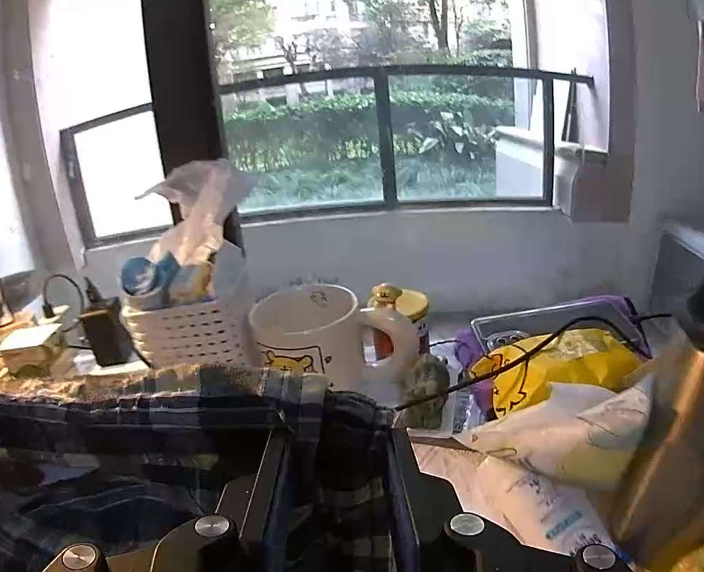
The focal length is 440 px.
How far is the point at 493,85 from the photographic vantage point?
1.773 metres

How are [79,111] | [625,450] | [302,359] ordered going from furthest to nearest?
[79,111] > [302,359] > [625,450]

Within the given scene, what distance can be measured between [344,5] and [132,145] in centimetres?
119.2

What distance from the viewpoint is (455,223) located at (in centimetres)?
185.0

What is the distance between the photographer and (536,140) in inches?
73.45

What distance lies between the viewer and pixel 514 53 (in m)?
2.050

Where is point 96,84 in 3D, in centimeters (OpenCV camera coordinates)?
(-117.5, -98.5, 163.1)

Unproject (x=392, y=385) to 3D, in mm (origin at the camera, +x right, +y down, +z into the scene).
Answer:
(35, 86, 368)

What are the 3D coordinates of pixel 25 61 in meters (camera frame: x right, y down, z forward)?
(-1.450, -1.079, 1.367)

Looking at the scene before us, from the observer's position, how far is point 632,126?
153.8cm

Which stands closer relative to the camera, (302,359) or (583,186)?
(302,359)

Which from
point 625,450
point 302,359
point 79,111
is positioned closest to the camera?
point 625,450

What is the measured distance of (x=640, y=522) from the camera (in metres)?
0.178

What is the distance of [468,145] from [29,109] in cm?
203.9

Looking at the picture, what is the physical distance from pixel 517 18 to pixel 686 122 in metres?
1.098

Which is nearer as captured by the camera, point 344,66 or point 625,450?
point 625,450

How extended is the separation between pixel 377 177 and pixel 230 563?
1920 mm

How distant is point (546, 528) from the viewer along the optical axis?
20.2 cm

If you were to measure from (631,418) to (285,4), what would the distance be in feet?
6.952

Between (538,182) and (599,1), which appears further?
(538,182)

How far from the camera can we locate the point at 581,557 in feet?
0.192

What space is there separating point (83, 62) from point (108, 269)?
41.50 inches

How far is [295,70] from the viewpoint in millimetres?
1754
